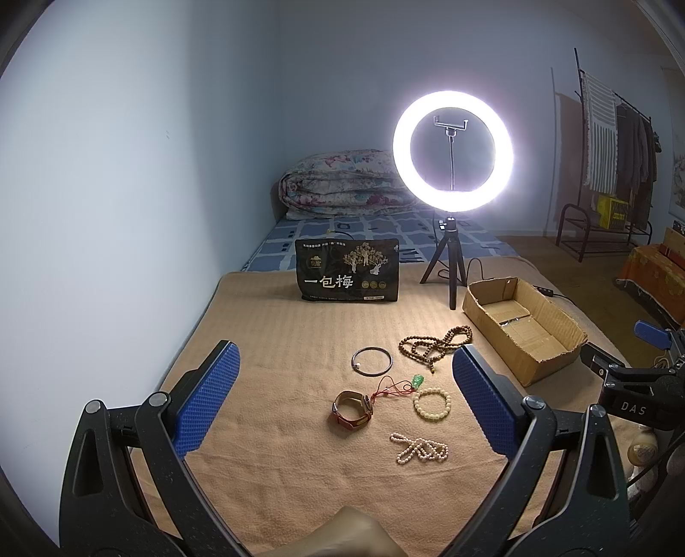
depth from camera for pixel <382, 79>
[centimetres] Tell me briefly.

Pixel <382, 79> lies at roughly 133.9 centimetres from the camera.

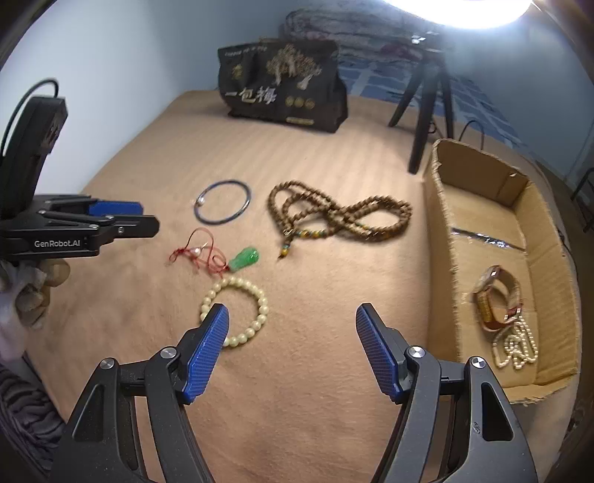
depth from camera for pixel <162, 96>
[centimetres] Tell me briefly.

Pixel <162, 96> lies at roughly 44.4 centimetres from the camera.

